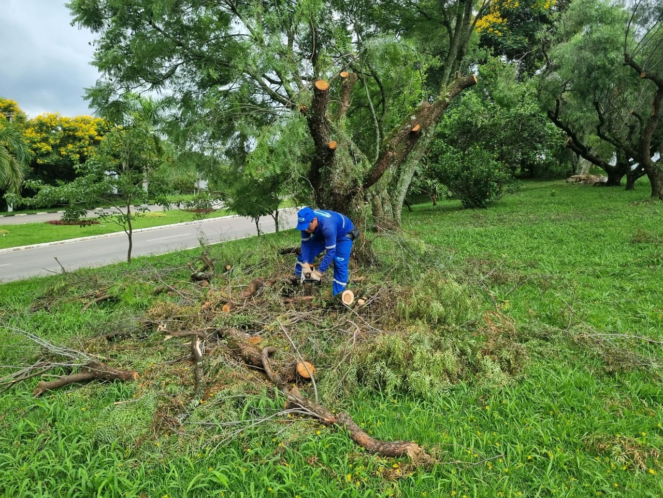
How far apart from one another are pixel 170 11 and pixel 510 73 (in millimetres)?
12853

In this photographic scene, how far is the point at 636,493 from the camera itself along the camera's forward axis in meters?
2.15

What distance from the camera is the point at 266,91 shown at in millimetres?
8008

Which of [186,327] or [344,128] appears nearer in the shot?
[186,327]

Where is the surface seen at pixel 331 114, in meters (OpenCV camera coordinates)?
(0.00, -1.94, 5.79)

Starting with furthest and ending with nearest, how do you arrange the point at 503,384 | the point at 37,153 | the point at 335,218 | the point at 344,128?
the point at 37,153 → the point at 344,128 → the point at 335,218 → the point at 503,384

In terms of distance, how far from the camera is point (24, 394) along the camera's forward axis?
125 inches

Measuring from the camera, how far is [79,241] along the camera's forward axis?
13.8 m

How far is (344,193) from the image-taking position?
17.8ft

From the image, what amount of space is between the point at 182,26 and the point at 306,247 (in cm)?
686

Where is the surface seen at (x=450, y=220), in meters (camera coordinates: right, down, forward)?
(3.40, -0.81, 11.44)

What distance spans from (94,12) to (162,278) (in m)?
6.63

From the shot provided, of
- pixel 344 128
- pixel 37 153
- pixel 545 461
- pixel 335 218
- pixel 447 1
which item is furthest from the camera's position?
pixel 37 153

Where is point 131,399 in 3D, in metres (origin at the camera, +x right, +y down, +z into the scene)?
(-1.47, 1.10, 2.94)

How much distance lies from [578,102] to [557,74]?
1.32m

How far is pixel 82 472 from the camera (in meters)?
2.31

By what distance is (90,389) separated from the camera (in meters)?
3.17

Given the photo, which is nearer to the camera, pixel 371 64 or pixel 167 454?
pixel 167 454

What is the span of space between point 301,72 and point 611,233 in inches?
264

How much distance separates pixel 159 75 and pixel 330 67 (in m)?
5.91

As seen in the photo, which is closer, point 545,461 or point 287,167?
point 545,461

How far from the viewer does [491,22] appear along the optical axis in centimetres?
2102

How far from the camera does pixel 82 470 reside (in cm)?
232
